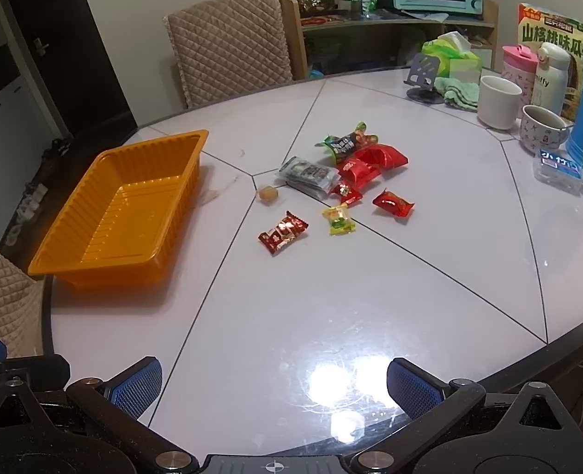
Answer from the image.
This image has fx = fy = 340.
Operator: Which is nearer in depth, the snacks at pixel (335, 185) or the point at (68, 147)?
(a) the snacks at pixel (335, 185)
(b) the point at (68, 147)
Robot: a
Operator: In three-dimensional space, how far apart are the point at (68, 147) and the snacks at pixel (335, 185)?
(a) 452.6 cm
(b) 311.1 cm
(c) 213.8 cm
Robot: b
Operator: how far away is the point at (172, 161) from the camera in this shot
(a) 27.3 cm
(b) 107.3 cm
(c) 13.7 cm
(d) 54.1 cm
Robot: d
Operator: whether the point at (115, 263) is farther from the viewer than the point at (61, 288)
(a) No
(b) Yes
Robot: a
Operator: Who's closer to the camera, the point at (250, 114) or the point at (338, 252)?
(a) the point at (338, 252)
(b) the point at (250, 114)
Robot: a
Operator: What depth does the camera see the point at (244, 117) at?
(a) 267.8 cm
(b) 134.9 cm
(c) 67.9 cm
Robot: c
